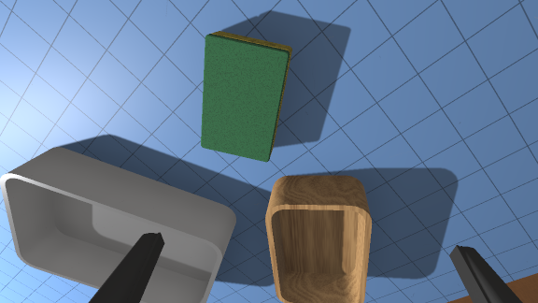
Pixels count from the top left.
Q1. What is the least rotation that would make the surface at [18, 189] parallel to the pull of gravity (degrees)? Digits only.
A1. 0

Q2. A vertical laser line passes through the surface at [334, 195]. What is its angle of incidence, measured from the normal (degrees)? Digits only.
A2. 90

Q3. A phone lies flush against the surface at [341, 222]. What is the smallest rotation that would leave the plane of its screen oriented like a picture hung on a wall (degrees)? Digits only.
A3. 90

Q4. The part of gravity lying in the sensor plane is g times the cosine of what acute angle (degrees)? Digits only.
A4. 59

